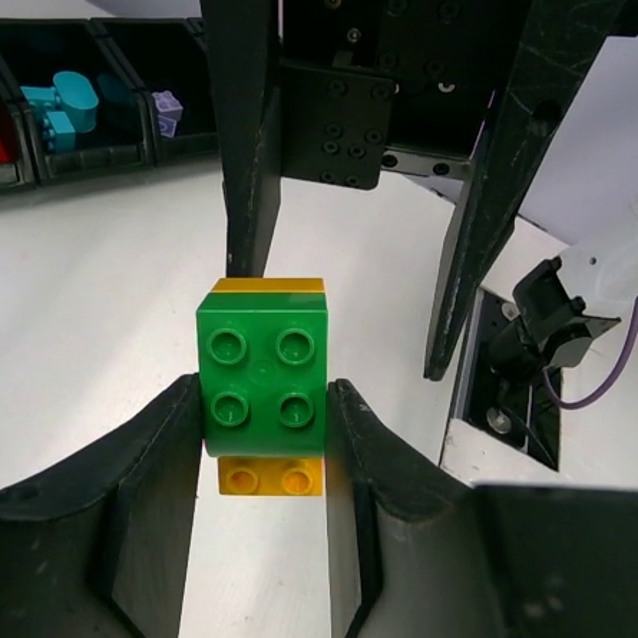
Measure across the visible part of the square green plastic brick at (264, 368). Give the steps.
True size ≈ 3.0 cm
Opposite edges: (200, 368), (326, 368)
Apparent size = 326 - 200 = 126 px
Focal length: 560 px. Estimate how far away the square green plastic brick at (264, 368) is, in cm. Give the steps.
Depth = focal length × true size / apparent size = 560 × 3.0 / 126 = 13.3 cm
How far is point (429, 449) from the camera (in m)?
0.535
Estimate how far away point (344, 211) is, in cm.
69.0
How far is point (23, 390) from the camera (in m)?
0.434
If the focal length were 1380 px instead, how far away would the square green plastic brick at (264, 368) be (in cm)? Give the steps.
Depth = focal length × true size / apparent size = 1380 × 3.0 / 126 = 32.9 cm
